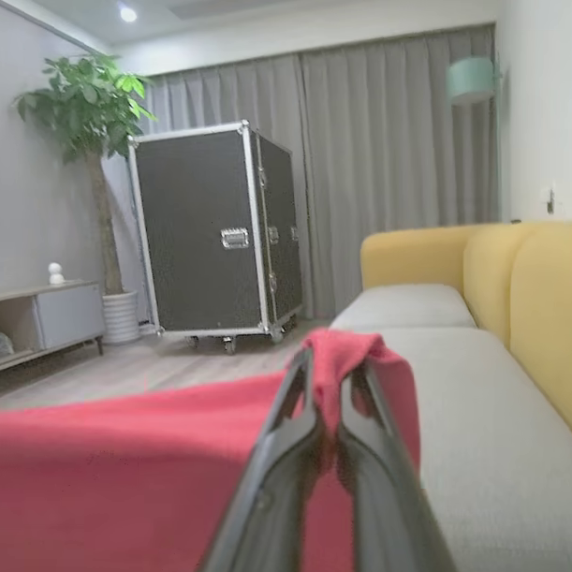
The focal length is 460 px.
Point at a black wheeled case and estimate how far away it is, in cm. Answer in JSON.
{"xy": [212, 231], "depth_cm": 261.3}
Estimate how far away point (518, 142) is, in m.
2.61
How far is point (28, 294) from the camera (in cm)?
239.1
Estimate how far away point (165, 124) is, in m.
3.69
